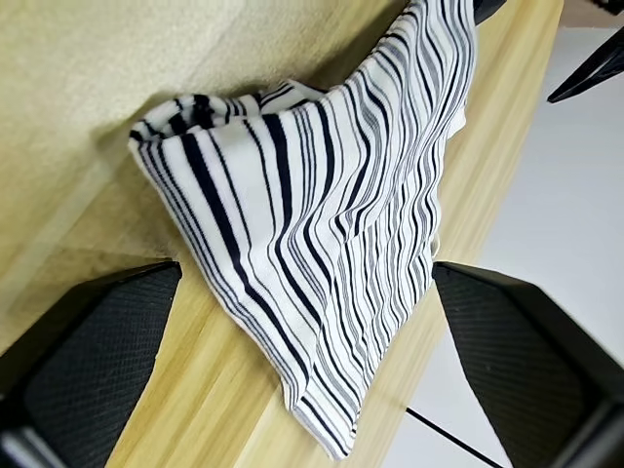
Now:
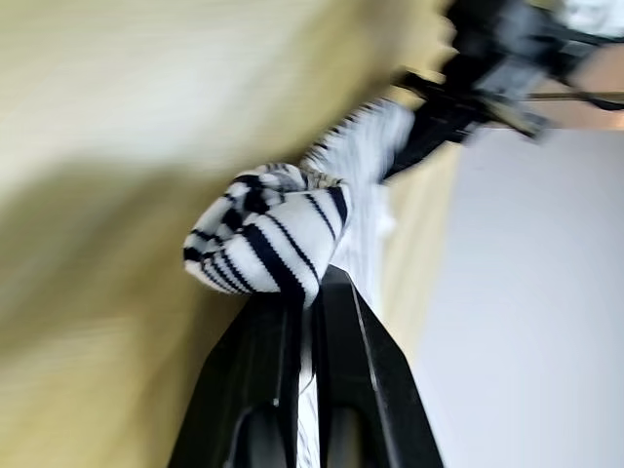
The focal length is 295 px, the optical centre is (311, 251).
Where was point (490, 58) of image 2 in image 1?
out of view
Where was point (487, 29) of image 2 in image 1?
out of view
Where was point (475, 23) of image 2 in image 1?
out of view
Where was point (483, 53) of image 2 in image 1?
out of view
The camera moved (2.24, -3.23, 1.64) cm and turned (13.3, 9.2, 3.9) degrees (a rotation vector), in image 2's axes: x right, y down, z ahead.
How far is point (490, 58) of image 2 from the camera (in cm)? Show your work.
Same point in image 1: out of view, so can't triangulate
Depth ≈ 19.1 cm
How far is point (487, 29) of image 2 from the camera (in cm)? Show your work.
Same point in image 1: out of view, so can't triangulate
Depth ≈ 17.9 cm
